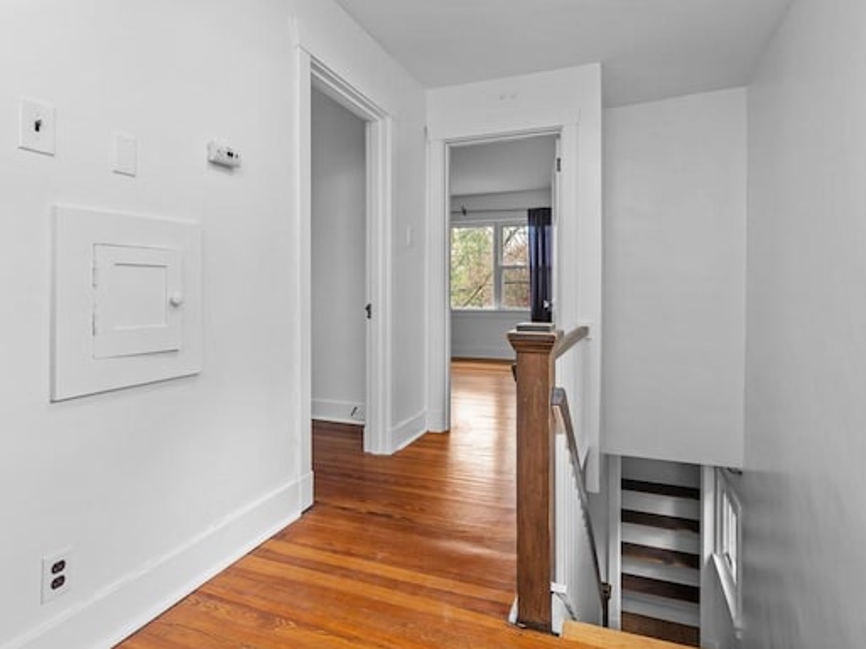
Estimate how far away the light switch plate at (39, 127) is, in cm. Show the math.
Opposite edges: (36, 101), (36, 153)
True size: about 12.7 cm
Size in the image = 153 - 101 = 52 px
Focal length: about 500 px
Depth = focal length * true size / size in the image = 500 * 12.7 / 52 = 122.1 cm
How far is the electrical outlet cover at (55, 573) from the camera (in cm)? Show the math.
Opposite edges: (54, 553), (52, 598)
True size: about 11.5 cm
Size in the image = sqrt((54 - 52)^2 + (598 - 553)^2) = 45 px
Depth = focal length * true size / size in the image = 500 * 11.5 / 45 = 127.8 cm
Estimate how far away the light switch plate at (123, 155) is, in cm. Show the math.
Opposite edges: (127, 134), (124, 175)
True size: about 11.9 cm
Size in the image = sqrt((127 - 124)^2 + (175 - 134)^2) = 41 px
Depth = focal length * true size / size in the image = 500 * 11.9 / 41 = 145.1 cm
